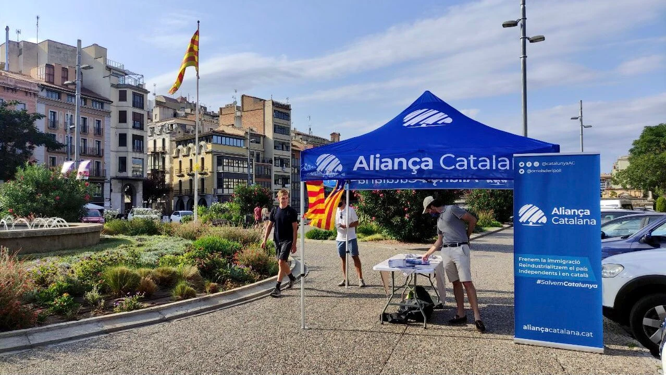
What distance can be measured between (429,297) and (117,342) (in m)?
4.66

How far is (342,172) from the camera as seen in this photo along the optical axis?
6883 millimetres

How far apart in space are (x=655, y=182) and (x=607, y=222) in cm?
4843

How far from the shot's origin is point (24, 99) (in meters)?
47.8

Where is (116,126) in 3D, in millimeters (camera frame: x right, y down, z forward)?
(-29373, -8200, 59562)

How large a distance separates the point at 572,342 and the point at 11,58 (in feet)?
233

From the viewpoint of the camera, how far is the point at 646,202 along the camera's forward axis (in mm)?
49906

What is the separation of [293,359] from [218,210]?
2697cm

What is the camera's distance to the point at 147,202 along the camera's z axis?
68188 mm

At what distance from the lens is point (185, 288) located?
817cm

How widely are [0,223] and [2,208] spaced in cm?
155

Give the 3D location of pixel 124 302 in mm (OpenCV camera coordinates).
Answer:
(-3511, 1929, 7387)

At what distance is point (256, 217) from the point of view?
23.7m

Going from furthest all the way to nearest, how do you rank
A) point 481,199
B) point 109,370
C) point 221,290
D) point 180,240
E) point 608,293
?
point 481,199 > point 180,240 > point 221,290 > point 608,293 > point 109,370

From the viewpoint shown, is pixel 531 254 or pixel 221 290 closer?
pixel 531 254

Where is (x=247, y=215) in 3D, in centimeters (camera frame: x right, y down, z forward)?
(-606, 200, 3123)

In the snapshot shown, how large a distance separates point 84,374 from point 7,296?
230cm

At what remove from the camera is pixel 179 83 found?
22.5m

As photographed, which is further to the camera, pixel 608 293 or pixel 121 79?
pixel 121 79

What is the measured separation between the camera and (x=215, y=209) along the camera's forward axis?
1223 inches

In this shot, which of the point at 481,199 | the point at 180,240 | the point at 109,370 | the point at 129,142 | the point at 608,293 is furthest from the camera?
the point at 129,142

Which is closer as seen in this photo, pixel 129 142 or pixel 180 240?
pixel 180 240

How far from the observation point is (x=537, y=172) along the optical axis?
5.76m
